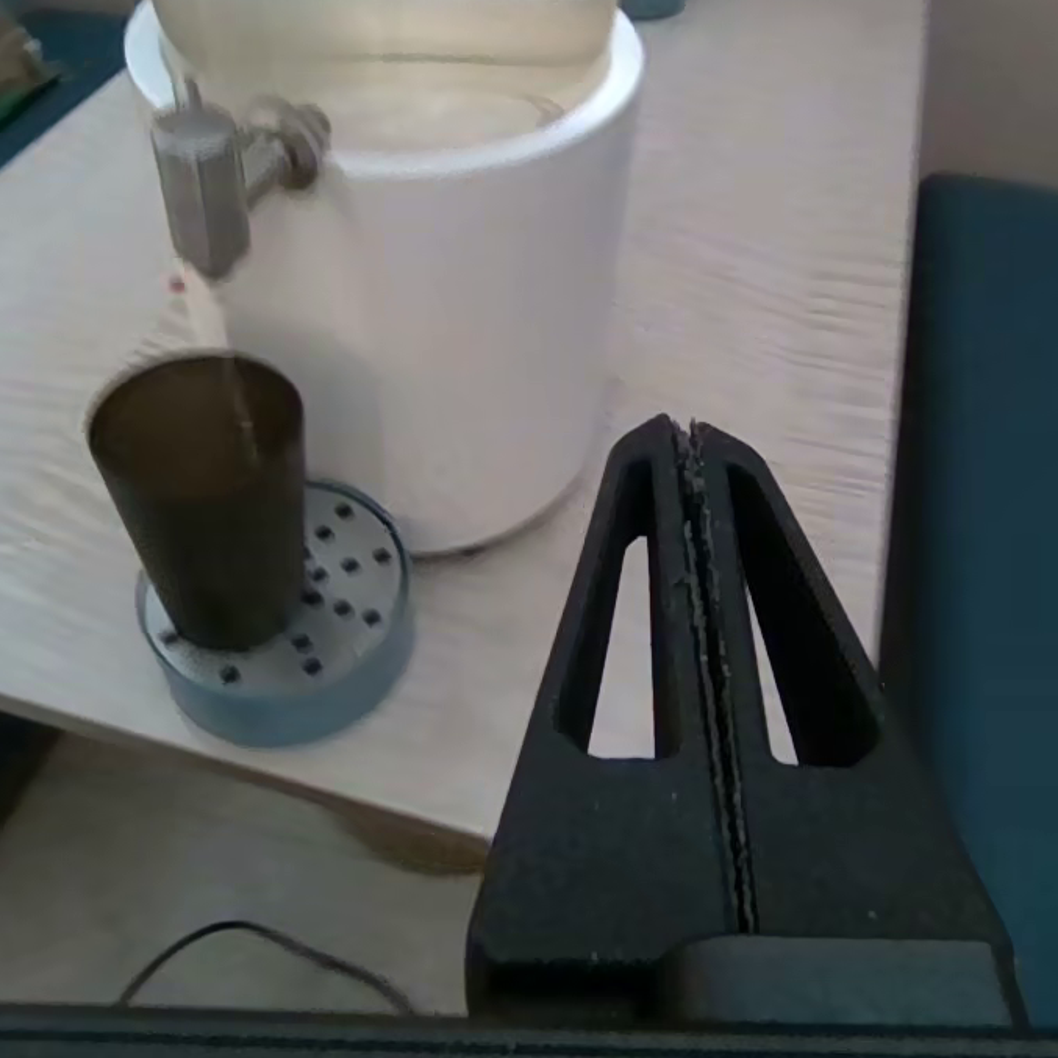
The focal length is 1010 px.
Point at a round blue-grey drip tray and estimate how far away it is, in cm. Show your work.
Position in the image: (282, 693)
Endpoints: (172, 691), (410, 559)
Apparent size = sqrt((410 - 172)^2 + (691 - 559)^2) = 272 px
Actual size: about 11.7 cm
Depth = focal length * actual size / apparent size = 1010 * 11.7 / 272 = 43.4 cm
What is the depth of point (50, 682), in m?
0.470
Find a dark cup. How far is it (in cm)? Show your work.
Position in the image: (199, 422)
Endpoints: (196, 355), (196, 643)
Apparent size = 643 - 355 = 288 px
Actual size: about 12.2 cm
Depth = focal length * actual size / apparent size = 1010 * 12.2 / 288 = 42.8 cm
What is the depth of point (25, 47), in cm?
127.0
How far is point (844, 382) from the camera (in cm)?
64.8
